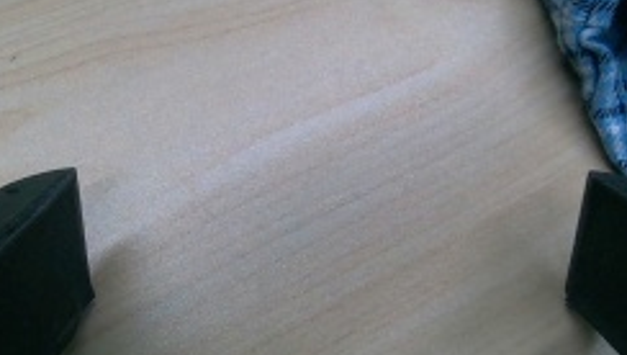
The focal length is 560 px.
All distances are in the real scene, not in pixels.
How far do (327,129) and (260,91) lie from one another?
17 millimetres

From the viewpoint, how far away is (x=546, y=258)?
106mm

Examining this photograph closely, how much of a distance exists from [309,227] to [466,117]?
1.63 inches

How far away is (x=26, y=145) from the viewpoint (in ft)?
0.36

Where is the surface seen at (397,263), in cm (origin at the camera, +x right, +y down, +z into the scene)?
(1.5, 1.6, 10.4)

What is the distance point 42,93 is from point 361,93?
0.223ft

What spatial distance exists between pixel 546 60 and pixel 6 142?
0.384 feet

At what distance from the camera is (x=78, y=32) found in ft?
0.40

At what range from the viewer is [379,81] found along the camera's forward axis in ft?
0.40

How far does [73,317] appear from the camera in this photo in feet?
0.28

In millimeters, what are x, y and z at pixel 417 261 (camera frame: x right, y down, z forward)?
(19, 15, 104)

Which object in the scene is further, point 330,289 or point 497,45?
point 497,45

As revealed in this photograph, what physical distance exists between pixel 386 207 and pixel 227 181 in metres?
0.03

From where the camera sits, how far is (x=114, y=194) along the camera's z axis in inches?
4.17

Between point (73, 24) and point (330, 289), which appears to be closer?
point (330, 289)

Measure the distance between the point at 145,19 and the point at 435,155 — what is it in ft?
0.23

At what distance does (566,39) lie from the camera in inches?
4.55

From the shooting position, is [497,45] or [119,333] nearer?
[119,333]

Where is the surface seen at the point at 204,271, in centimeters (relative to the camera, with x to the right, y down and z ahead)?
(-2.0, 1.7, 10.1)

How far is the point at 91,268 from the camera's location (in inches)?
3.94

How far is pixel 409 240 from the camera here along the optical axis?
106 millimetres
